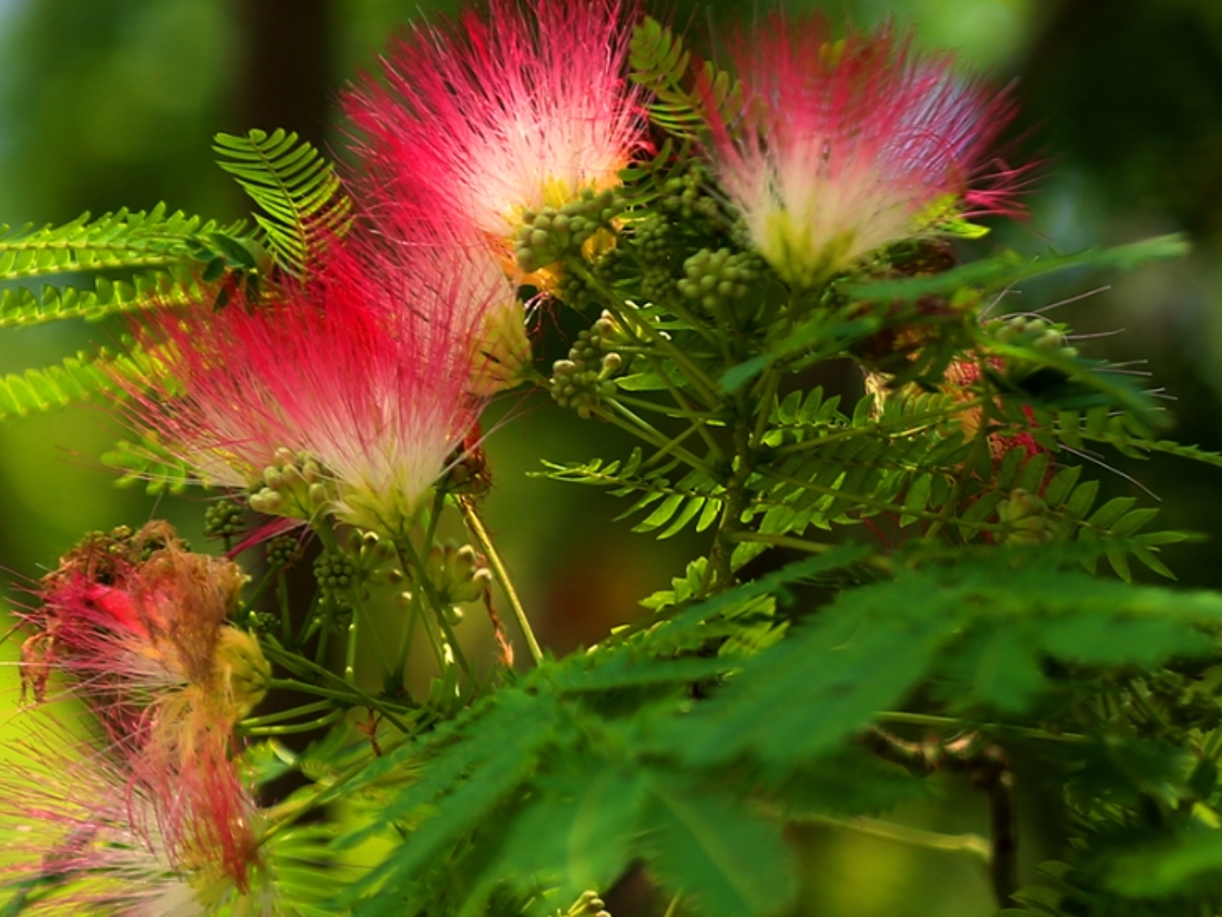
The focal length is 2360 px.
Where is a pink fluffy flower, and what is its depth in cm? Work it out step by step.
Location: (343, 379)
Opposite edges: (156, 435), (521, 321)
Apparent size = sqrt((521 - 156)**2 + (435 - 321)**2) = 382 px
Actual size ~ 5.1 cm
Distance from the camera = focal length * actual size / apparent size = 2360 * 5.1 / 382 = 31.5 cm
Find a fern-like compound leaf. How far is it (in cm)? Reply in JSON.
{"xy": [14, 311], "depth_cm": 34.7}
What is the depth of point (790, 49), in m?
0.301
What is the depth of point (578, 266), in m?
0.313
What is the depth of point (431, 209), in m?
0.326
